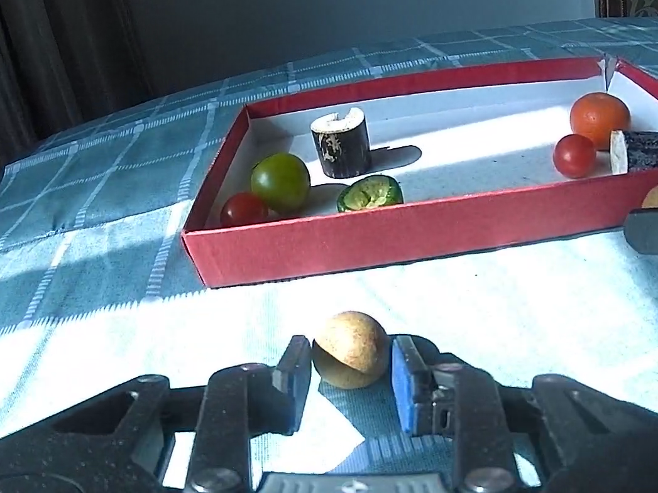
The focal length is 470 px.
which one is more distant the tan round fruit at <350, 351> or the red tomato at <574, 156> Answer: the red tomato
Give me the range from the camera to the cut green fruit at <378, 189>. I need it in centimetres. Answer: 22.4 cm
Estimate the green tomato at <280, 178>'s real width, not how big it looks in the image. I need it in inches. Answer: 1.3 in
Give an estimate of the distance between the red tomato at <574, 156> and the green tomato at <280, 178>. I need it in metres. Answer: 0.170 m
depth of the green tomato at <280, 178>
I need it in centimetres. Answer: 25.9 cm
